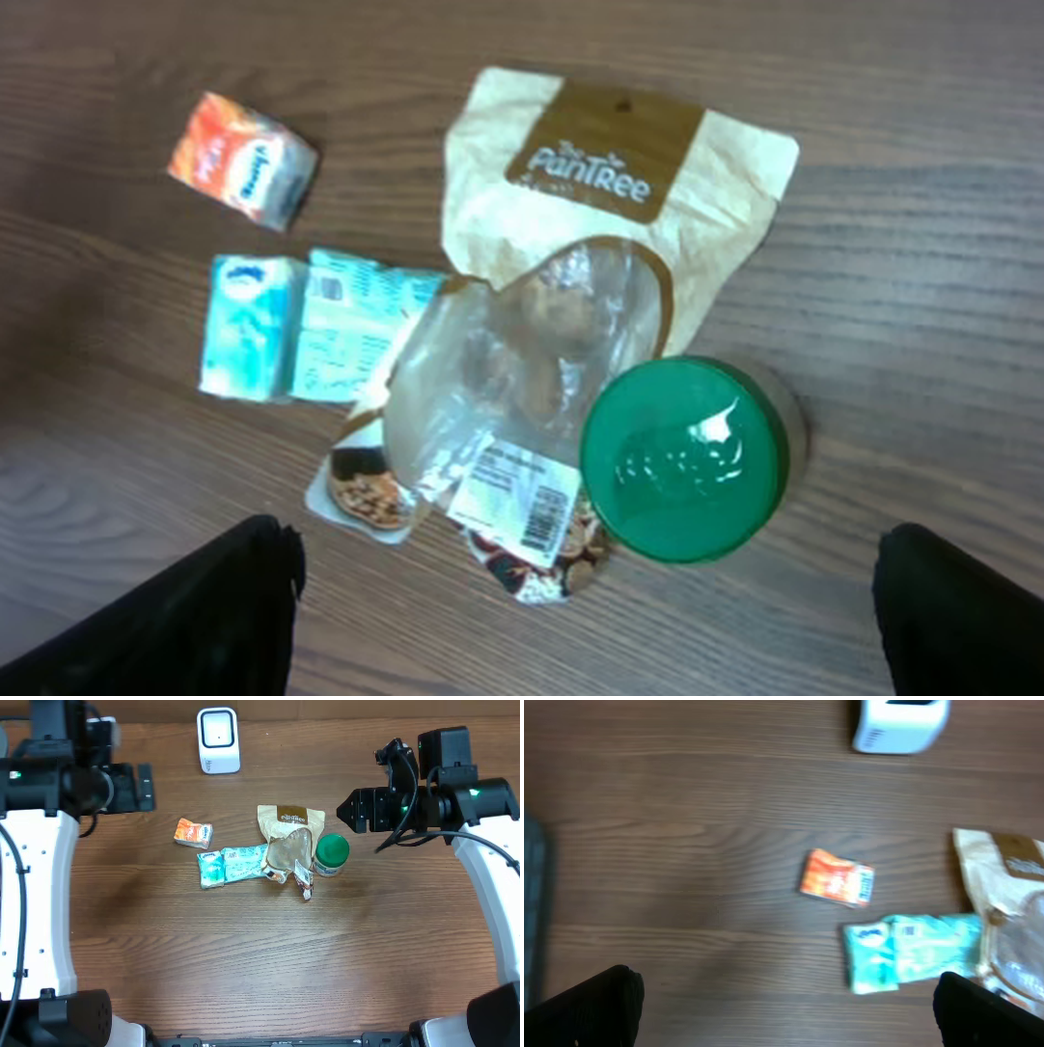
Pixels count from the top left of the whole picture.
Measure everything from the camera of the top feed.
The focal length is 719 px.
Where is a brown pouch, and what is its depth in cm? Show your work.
Pixel: (610, 180)
Edge pixels: (442, 506), (652, 93)
Apparent size = √((652 - 442)² + (506 - 93)²) = 463 px
Real size ≈ 19.5 cm
Depth = focal length × real size / apparent size = 719 × 19.5 / 463 = 30.3 cm
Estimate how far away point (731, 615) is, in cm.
29.9
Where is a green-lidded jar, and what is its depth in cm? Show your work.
Pixel: (689, 460)
Edge pixels: (592, 412), (778, 504)
Apparent size = √((778 - 592)² + (504 - 412)²) = 208 px
Real size ≈ 6.5 cm
Depth = focal length × real size / apparent size = 719 × 6.5 / 208 = 22.5 cm
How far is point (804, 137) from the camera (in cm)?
30.6
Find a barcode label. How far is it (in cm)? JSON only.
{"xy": [511, 496], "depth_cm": 27.7}
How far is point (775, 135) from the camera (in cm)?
30.9
